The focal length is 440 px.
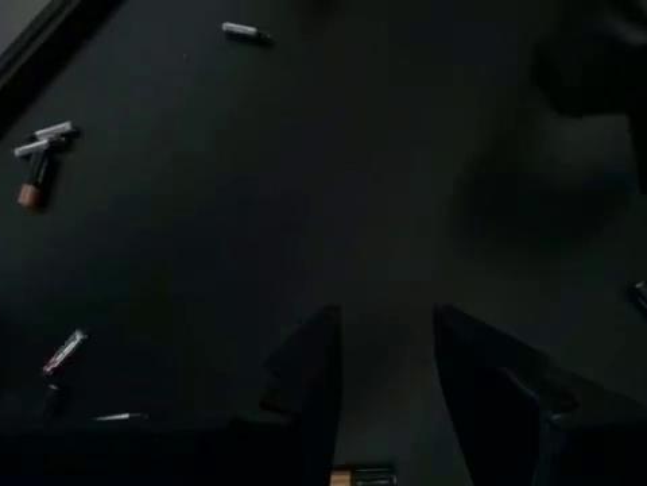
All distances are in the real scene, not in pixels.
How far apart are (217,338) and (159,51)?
10.55 inches

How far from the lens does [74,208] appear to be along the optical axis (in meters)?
0.39

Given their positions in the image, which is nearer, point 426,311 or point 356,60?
point 426,311

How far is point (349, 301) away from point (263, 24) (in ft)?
0.87

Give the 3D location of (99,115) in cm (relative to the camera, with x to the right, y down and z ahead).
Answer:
(-20.3, -11.5, 40.6)

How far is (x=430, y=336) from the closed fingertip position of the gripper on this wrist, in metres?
0.24

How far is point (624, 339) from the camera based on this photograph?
12.38 inches

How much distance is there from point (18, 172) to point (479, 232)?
0.41 m

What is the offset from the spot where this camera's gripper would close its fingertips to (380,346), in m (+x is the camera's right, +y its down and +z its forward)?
(0.028, 0.060, 0.227)

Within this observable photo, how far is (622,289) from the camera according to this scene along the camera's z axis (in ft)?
1.06

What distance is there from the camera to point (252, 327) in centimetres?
35.0

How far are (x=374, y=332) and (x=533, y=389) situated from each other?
11.07 inches

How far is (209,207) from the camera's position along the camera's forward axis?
37.5 centimetres

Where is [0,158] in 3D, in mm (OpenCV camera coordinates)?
(-291, -76, 408)

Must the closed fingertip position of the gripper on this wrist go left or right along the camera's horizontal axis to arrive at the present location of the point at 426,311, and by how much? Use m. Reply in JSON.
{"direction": "right", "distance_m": 0.064}

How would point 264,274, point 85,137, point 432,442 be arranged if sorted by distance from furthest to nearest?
1. point 85,137
2. point 264,274
3. point 432,442

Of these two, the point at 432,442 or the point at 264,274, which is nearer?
the point at 432,442

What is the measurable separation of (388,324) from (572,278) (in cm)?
14.7

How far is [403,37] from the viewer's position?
1.267 feet

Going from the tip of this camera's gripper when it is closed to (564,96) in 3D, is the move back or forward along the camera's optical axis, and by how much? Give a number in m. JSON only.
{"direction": "forward", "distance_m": 0.101}

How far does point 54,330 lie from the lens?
0.37 m

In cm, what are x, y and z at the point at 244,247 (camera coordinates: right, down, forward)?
(-6.4, 0.4, 36.4)

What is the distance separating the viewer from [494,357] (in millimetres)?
73

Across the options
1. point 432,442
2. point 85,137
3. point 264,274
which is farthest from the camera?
point 85,137

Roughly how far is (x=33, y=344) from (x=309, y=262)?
23.7 cm

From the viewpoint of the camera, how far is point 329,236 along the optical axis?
1.174 feet
